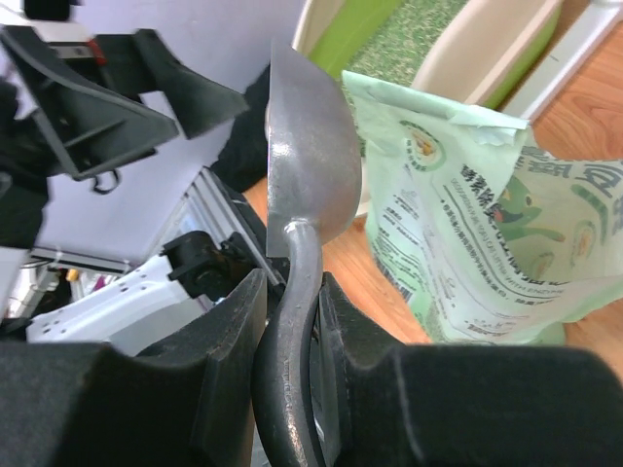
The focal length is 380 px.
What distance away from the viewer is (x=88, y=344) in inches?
1.40

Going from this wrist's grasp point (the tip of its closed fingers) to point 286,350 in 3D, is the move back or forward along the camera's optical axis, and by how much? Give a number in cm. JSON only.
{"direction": "back", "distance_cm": 4.6}

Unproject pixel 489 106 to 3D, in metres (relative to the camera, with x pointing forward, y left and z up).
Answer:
(0.401, -0.193, 0.133)

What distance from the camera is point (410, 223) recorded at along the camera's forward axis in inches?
13.79

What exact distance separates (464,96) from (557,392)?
39.8cm

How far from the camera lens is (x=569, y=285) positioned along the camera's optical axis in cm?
20.1

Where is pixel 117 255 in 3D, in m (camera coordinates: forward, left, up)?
(0.847, 0.430, -0.055)

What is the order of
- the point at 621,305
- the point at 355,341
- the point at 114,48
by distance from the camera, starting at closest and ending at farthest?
the point at 355,341
the point at 114,48
the point at 621,305

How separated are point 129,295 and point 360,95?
385mm

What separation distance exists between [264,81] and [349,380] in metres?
0.717

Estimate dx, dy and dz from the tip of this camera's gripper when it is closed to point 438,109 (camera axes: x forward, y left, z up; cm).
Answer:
(9.5, -9.0, 9.8)

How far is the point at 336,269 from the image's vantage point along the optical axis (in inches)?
20.94

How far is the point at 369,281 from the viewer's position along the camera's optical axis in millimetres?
494

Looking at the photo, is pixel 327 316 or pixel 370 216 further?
pixel 370 216

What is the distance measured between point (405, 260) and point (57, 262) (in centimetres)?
72.0

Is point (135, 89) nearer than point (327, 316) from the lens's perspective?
No

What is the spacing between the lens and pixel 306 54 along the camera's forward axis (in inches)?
21.44

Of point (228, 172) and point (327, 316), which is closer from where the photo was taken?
point (327, 316)

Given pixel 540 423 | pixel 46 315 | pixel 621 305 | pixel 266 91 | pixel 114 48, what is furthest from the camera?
pixel 266 91

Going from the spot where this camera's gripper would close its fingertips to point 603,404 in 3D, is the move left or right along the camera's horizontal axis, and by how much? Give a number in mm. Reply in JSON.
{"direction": "right", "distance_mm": 30}

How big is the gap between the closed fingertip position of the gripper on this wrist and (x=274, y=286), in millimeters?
454

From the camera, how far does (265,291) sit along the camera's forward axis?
13.6cm

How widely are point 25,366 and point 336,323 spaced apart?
6.8 centimetres

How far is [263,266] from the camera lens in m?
0.626

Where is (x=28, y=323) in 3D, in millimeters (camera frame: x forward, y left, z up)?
(483, 361, -119)

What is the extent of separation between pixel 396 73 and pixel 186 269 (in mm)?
387

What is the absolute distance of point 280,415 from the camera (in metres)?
0.093
